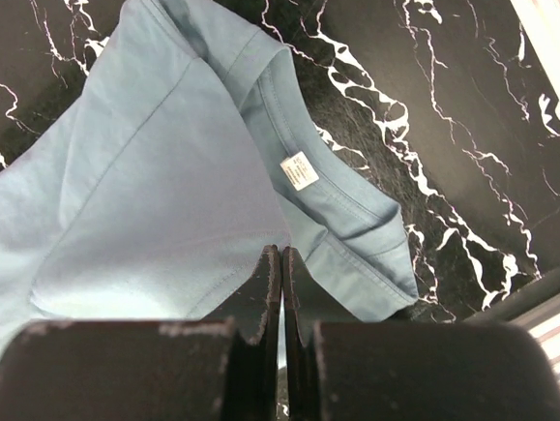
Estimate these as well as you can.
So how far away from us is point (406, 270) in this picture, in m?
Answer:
0.316 m
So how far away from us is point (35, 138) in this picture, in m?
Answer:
0.297 m
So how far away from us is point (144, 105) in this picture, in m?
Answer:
0.257 m
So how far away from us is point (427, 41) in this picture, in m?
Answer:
0.274 m
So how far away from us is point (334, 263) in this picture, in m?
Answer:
0.309 m
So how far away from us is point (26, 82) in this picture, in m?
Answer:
0.285 m
